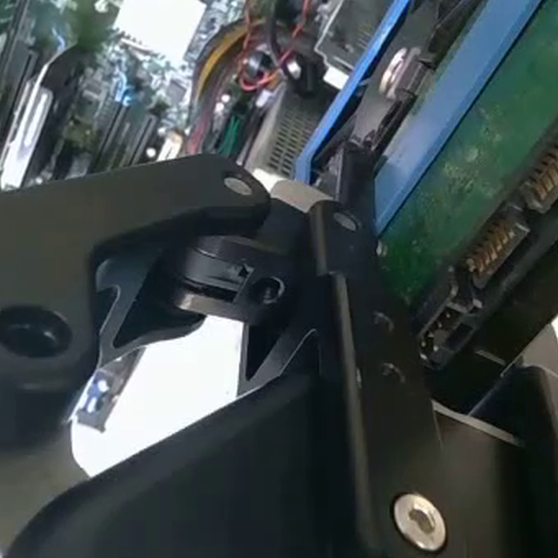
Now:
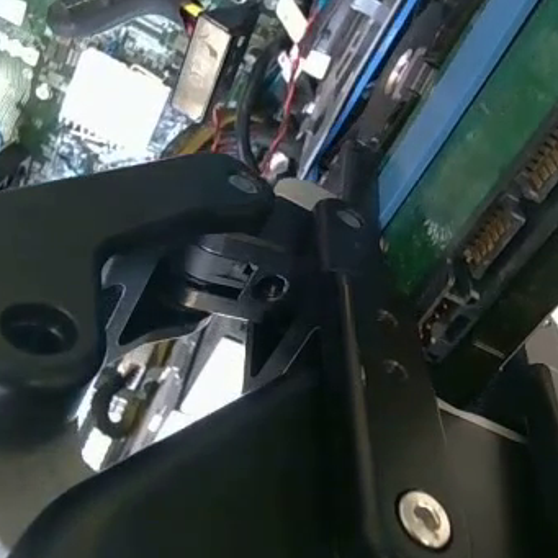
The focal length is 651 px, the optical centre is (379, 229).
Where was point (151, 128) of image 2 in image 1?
[187, 41]
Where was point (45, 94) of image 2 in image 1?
[102, 7]
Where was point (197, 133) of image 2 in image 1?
[229, 33]
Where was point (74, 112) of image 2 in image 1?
[125, 23]
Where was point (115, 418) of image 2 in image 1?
hidden
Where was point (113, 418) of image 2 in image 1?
hidden
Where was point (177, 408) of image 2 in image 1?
hidden
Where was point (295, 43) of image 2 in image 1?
out of view
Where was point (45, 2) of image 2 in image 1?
out of view
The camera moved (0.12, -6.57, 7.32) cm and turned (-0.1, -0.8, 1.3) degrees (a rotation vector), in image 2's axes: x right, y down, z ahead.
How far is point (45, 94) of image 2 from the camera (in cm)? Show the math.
Match in image 1: (102, 7)
Lens distortion: small
Without the rotation = (102, 7) rotated by (0.1, 0.8, -1.3) degrees = (108, 13)
Shift in y = 13 - 94 = -81 px
Pixels from centre = 13 - 229 = -216 px
Depth = (focal length * move down - pixels from centre * move ahead) / shift = (651 * (-6.57) - (-216) * 7.32) / (-81) = (-4277.07 - (-1581.12)) / (-81) = -2695.95 / (-81) = 33.3 cm
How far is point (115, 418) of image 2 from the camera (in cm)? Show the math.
Match in image 1: hidden, so can't triangulate
Depth by eye: about 38.0 cm
